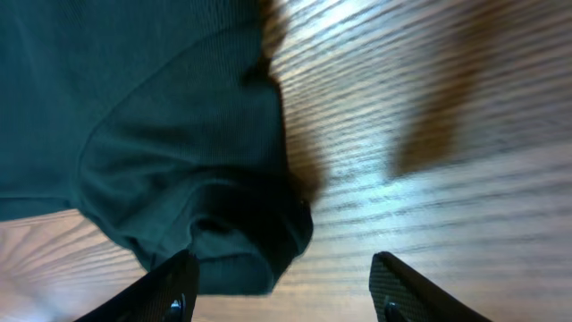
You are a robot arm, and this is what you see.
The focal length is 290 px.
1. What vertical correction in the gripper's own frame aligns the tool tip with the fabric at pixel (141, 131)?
up by 0.028 m
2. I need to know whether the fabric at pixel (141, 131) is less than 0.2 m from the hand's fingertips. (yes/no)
yes
